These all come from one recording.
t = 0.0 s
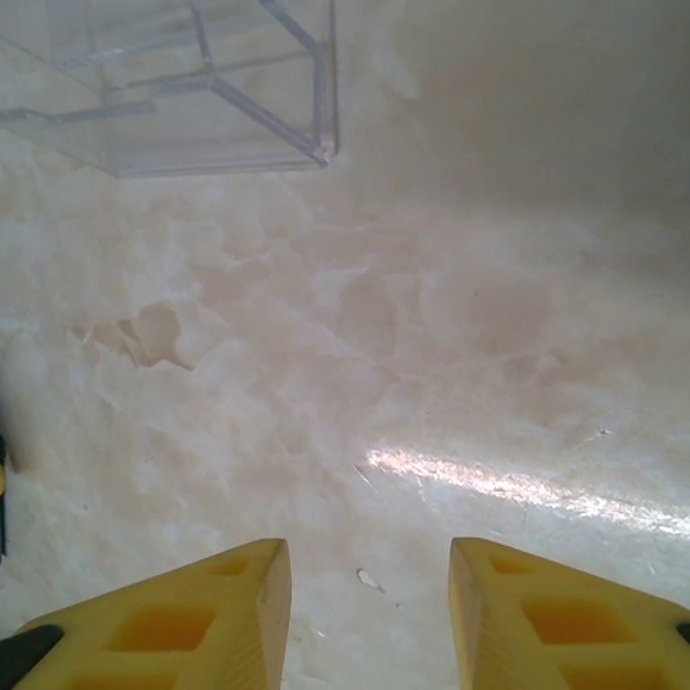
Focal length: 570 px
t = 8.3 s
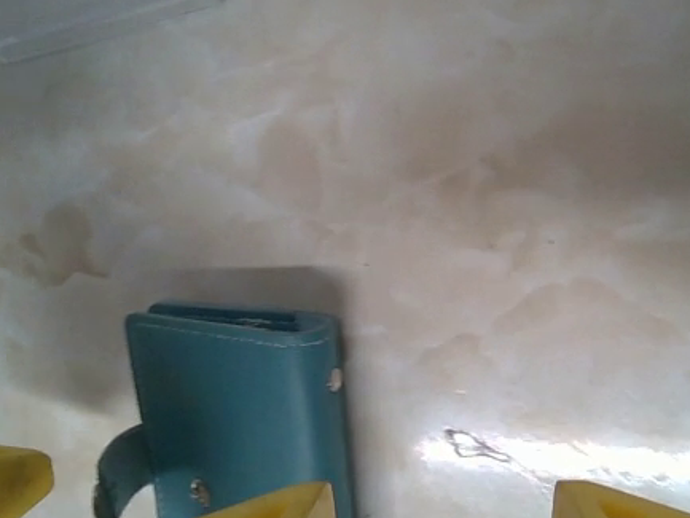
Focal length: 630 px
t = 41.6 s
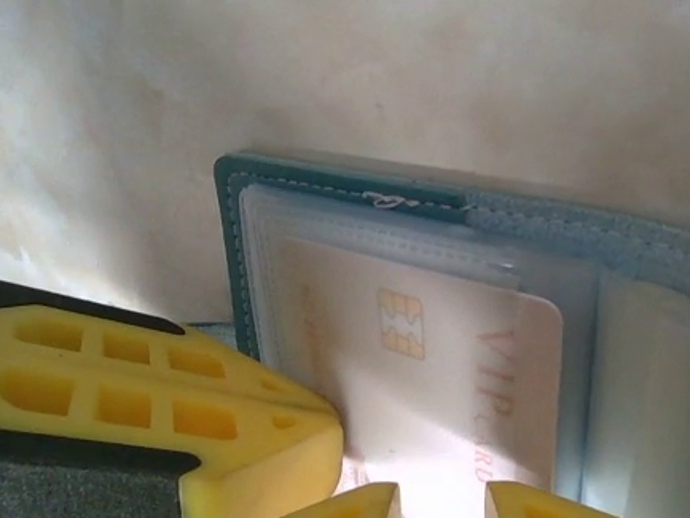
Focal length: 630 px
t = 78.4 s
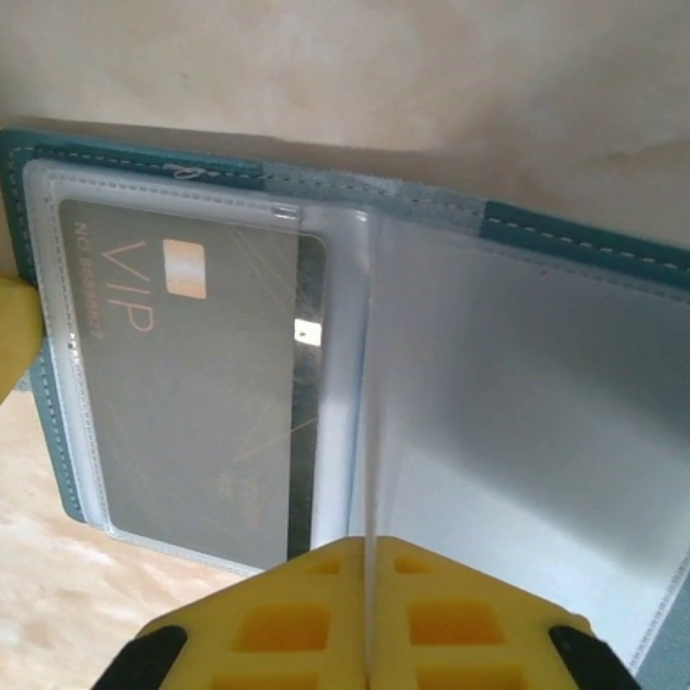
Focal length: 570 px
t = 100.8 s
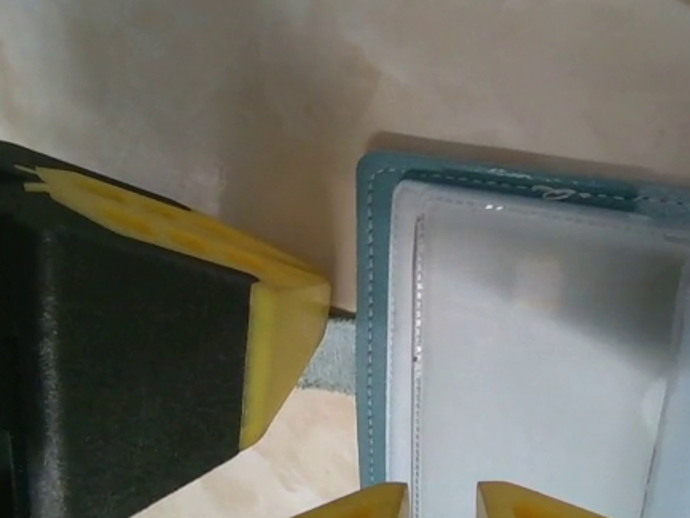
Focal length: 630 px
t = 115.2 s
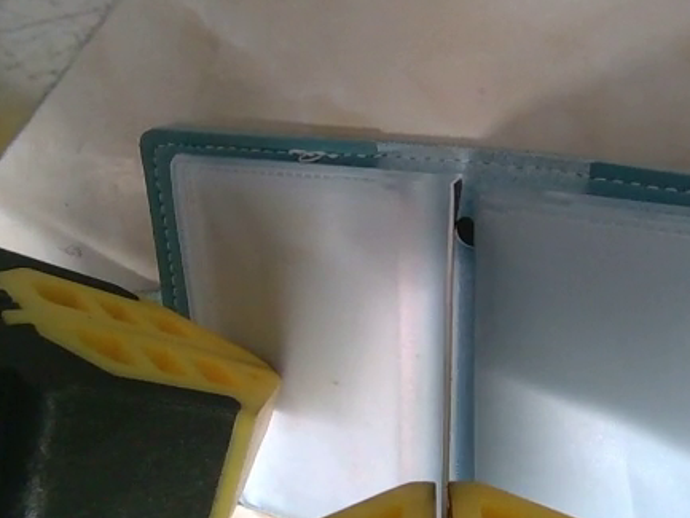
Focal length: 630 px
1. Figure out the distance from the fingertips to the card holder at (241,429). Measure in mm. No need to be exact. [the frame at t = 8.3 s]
Roughly 95 millimetres.
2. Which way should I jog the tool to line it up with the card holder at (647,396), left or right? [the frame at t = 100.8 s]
Right.
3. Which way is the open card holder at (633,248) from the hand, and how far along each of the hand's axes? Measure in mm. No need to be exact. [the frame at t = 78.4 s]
Right 45 millimetres / up 46 millimetres / forward 26 millimetres.
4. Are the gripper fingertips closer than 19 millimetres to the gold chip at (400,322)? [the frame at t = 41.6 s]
No.
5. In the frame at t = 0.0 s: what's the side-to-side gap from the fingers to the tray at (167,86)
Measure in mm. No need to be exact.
Left 69 millimetres.
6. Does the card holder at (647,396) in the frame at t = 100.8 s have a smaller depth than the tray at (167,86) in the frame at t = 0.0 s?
Yes.
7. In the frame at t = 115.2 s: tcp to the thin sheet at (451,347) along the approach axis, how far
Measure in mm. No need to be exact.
Roughly 45 millimetres.
